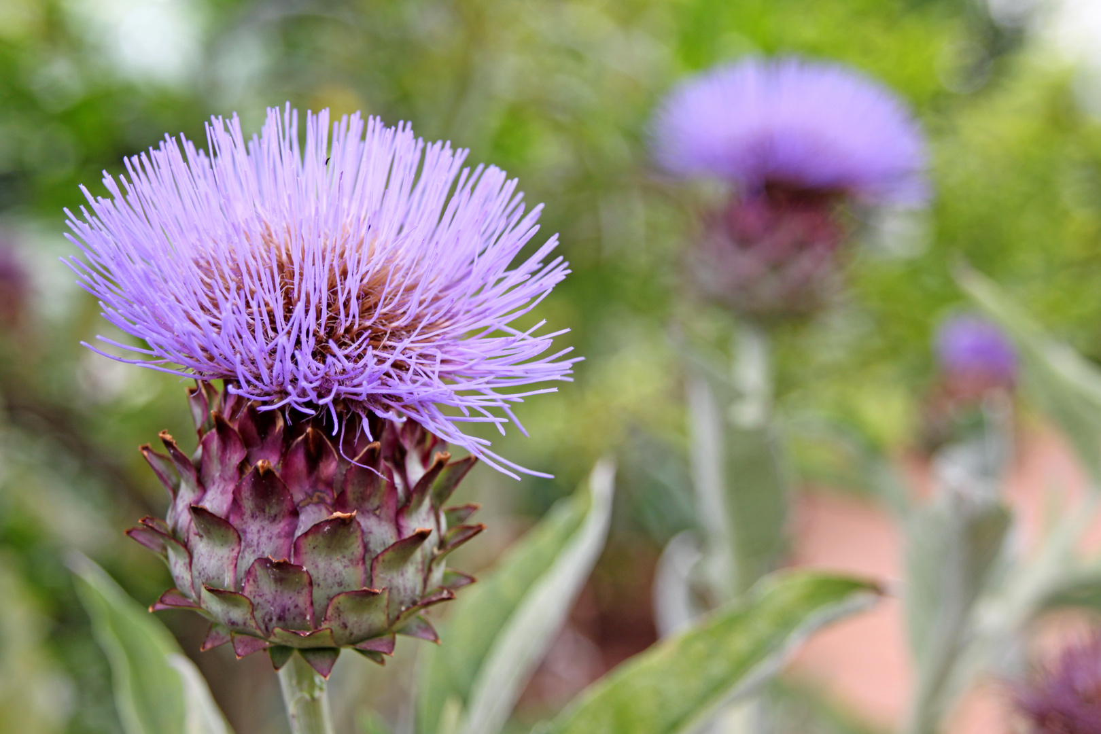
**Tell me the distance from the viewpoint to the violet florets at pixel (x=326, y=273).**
Close to 9.3 in.

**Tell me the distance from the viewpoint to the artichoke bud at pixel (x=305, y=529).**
Close to 9.3 in.

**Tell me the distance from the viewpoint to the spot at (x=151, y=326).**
Close to 9.0 in.

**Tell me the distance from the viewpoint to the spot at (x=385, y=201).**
Close to 10.1 in.

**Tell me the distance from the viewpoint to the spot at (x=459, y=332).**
Close to 9.7 in.

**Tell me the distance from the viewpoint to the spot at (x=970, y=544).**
Close to 13.4 in.

